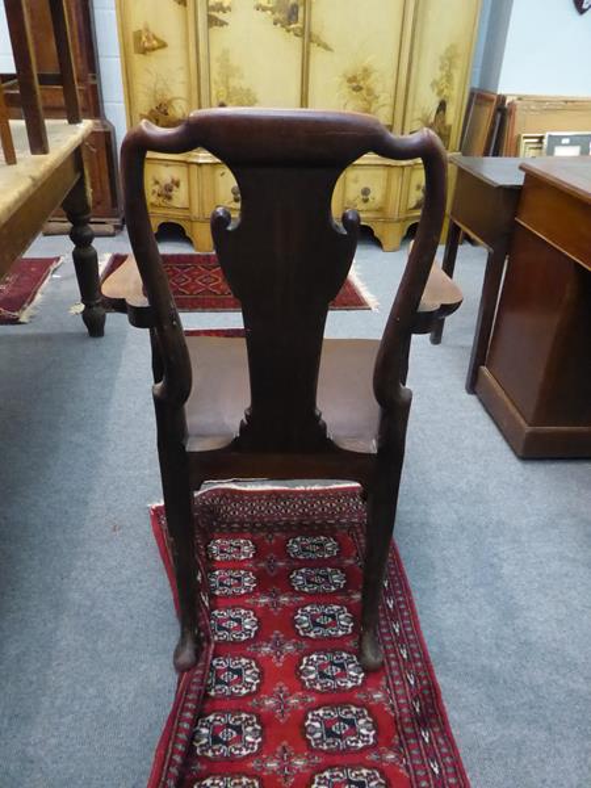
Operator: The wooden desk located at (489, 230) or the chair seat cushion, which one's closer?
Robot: The chair seat cushion
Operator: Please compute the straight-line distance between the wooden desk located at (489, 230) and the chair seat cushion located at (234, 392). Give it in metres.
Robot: ~1.33 m
